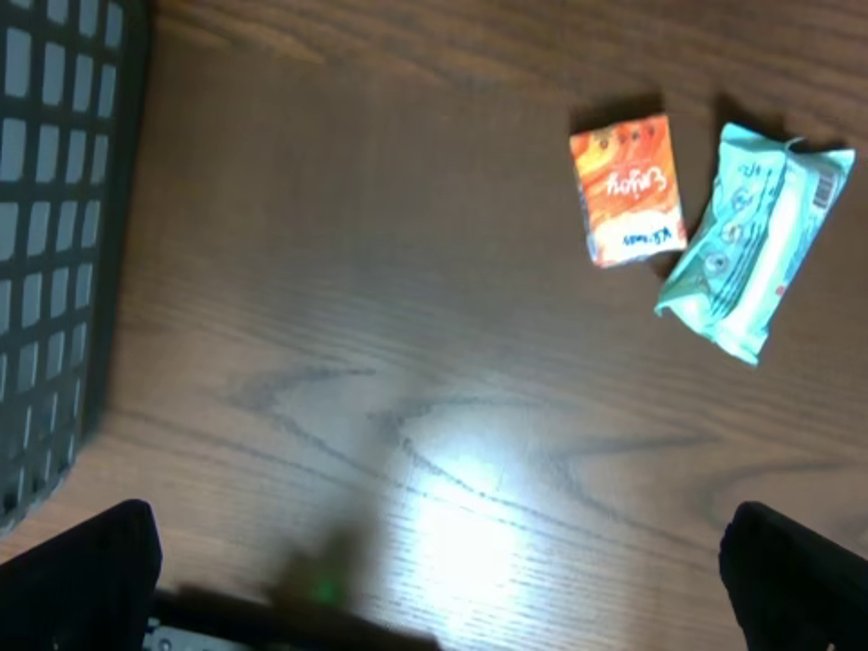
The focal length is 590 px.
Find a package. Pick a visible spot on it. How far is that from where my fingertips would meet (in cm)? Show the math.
Where the fingertips would meet: at (432, 534), depth: about 9.5 cm
Package: at (778, 190), depth: about 32.0 cm
Forward = object depth - fingertip depth = 32.0 - 9.5 = 22.5 cm
Right of the fingertips: about 18.8 cm
Down from the fingertips: about -10.8 cm
Distance = sqrt(forward^2 + right^2 + down^2) = sqrt(22.5^2 + 18.8^2 + (-10.8)^2) = 31.2 cm
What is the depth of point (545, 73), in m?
0.341
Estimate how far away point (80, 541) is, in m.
0.077
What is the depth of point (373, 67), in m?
0.349
